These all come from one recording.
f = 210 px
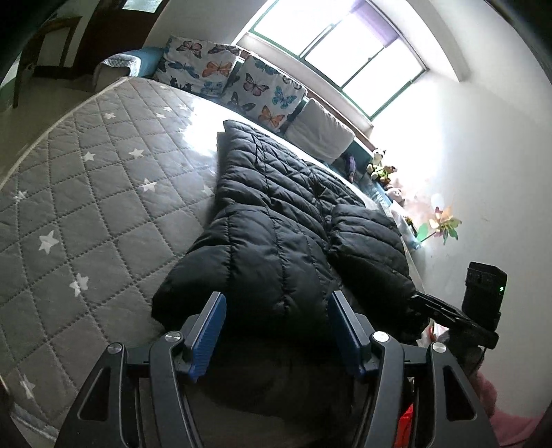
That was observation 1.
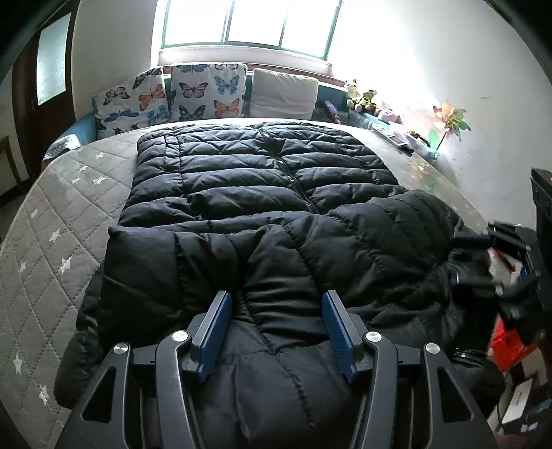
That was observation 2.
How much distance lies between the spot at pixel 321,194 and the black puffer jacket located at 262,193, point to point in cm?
9.0
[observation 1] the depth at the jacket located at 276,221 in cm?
26.2
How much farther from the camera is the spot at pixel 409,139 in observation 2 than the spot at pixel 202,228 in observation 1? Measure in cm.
117.7
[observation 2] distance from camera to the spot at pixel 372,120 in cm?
190.0
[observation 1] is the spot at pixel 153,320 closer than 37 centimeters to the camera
Yes.
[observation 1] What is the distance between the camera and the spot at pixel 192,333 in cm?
7.6
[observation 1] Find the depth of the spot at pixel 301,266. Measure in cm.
21.7
